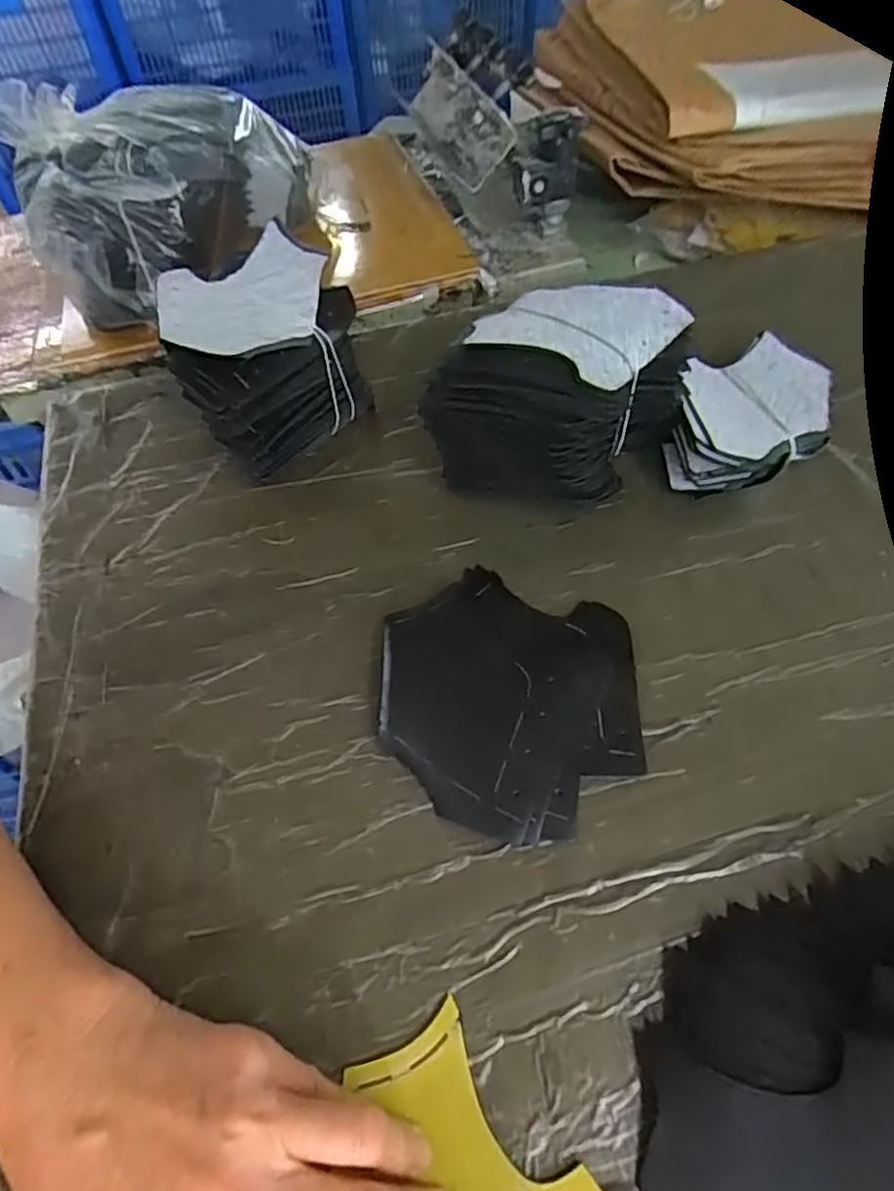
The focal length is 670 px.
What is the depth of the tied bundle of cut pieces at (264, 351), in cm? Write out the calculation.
Opposite edges: (173, 270), (274, 474)
True span ≈ 15.3 cm
Apparent span = √((274 - 173)² + (474 - 270)²) = 228 px
Distance = focal length × true span / apparent span = 670 × 15.3 / 228 = 45.0 cm
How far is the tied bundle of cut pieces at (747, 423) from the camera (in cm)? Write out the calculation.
Opposite edges: (664, 443), (826, 442)
True span ≈ 11.1 cm
Apparent span = √((826 - 664)² + (443 - 442)²) = 162 px
Distance = focal length × true span / apparent span = 670 × 11.1 / 162 = 45.9 cm
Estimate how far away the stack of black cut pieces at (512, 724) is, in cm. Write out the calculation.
Opposite edges: (497, 573), (498, 843)
True span ≈ 14.6 cm
Apparent span = √((498 - 497)² + (843 - 573)²) = 270 px
Distance = focal length × true span / apparent span = 670 × 14.6 / 270 = 36.2 cm
